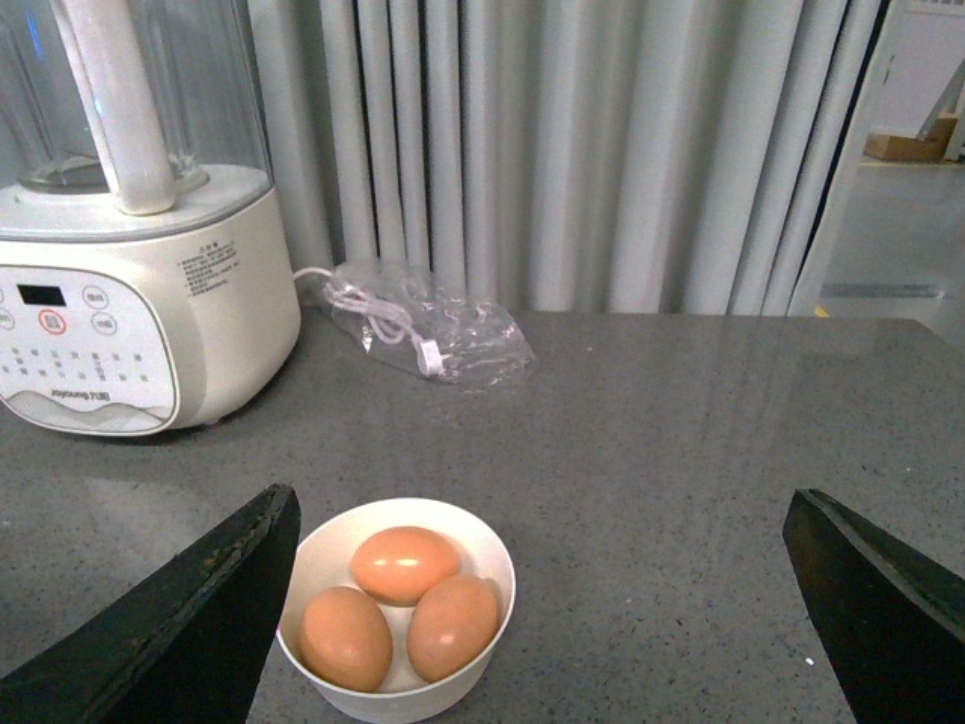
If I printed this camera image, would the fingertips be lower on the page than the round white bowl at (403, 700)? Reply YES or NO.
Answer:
NO.
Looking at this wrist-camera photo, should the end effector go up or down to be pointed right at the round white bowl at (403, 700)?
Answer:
Down from the camera's view.
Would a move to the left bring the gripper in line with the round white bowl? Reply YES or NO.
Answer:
YES.
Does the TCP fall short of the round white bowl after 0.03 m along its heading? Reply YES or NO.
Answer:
YES.
